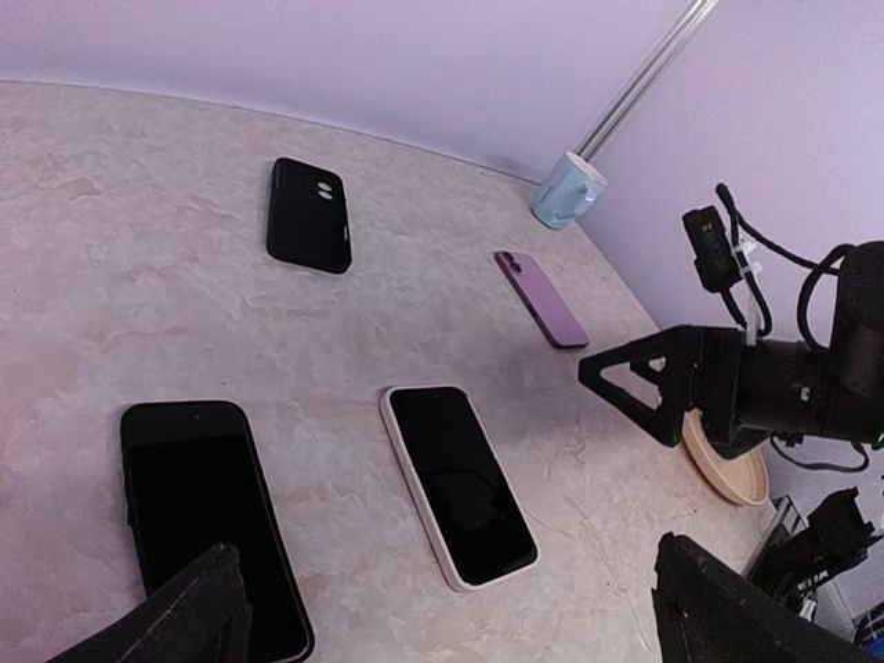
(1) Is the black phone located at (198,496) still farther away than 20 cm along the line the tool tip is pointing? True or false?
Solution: false
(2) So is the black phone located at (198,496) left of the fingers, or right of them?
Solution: left
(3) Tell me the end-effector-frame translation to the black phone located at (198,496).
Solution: 12.6 cm to the left, 8.4 cm down and 9.8 cm forward
